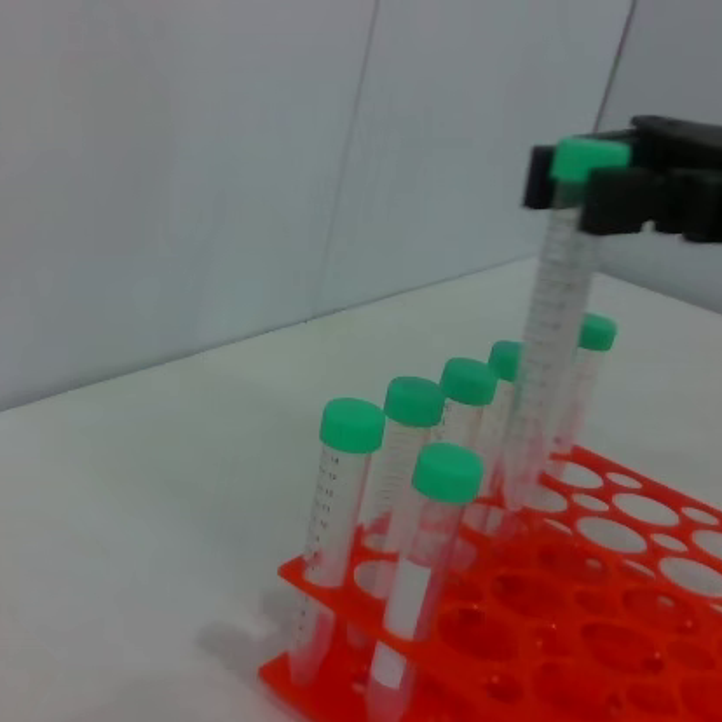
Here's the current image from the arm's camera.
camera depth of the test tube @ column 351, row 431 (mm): 336
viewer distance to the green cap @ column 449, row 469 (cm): 31.9
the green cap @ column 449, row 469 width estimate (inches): 0.8
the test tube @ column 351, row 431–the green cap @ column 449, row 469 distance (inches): 1.4
